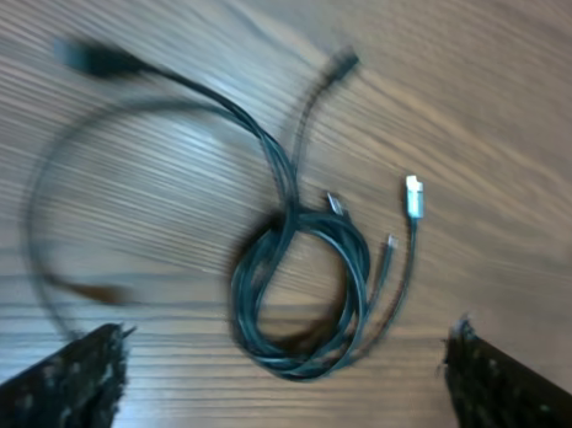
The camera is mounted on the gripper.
- grip width for the plug at (102, 60): 0.7 in
- the plug at (102, 60) depth from viewpoint: 8.4 in
